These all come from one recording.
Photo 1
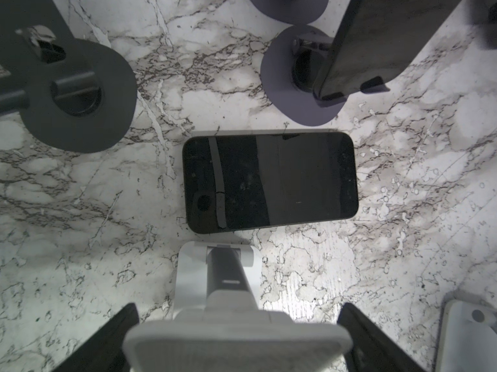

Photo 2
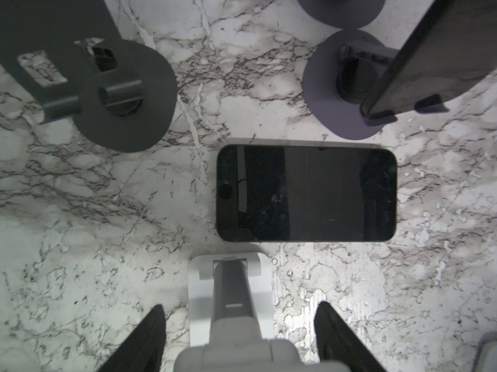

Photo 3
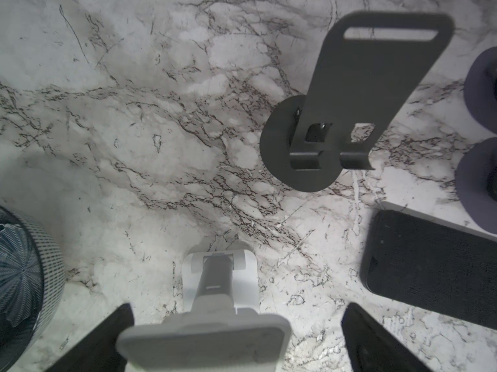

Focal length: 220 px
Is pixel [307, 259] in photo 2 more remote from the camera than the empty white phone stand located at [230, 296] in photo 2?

Yes.

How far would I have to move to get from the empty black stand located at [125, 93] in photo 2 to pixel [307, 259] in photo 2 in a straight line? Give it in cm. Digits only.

17.1

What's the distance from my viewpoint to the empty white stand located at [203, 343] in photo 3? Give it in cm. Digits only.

7.8

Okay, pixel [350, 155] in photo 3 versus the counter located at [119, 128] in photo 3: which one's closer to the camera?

pixel [350, 155] in photo 3

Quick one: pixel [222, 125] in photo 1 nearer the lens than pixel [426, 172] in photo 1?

Yes.

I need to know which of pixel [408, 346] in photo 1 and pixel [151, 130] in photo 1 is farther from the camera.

pixel [408, 346] in photo 1

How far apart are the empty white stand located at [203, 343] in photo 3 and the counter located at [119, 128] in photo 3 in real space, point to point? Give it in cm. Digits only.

19.3

